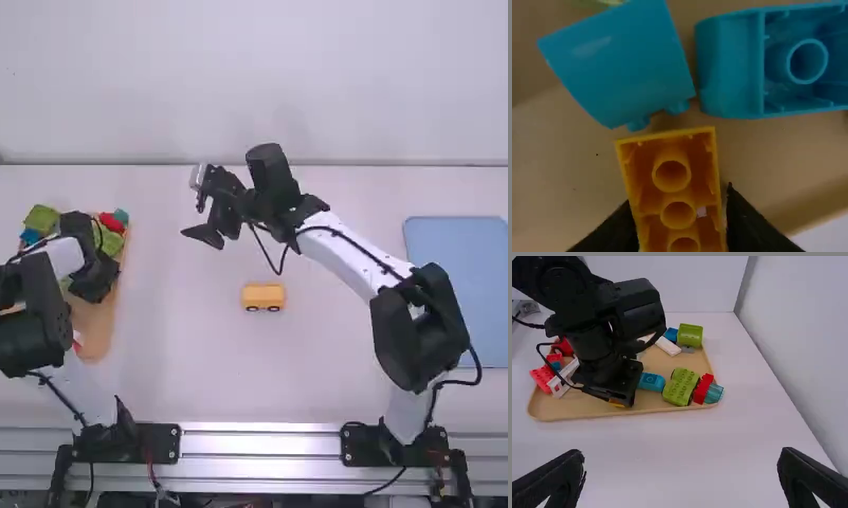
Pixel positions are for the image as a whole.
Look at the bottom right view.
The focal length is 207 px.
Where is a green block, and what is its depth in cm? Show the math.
Position in the image: (681, 386)
Edges: (666, 381), (692, 391)
Size in pixels = √((692 − 666)² + (391 − 381)²) = 28 px
Real size ≈ 5.9 cm
Depth = focal length × real size / size in pixels = 207 × 5.9 / 28 = 43.6 cm
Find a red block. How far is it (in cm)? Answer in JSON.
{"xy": [703, 389], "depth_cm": 42.4}
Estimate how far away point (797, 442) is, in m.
0.40
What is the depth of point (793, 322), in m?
0.49
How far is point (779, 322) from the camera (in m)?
0.54
